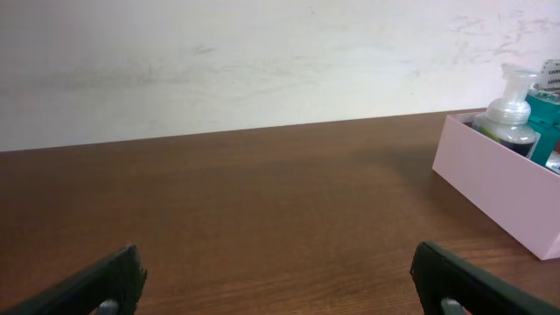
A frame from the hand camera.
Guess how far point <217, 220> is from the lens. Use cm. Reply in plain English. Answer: The depth at point <217, 220> is 37.0 centimetres.
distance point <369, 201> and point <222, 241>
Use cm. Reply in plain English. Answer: From point <369, 201> to point <222, 241> it is 20.2 centimetres.
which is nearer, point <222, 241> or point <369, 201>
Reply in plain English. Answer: For point <222, 241> versus point <369, 201>, closer to the camera is point <222, 241>.
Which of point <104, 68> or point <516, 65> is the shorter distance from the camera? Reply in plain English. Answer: Comparing how far point <104, 68> and point <516, 65> are from the camera, the nearer is point <104, 68>.
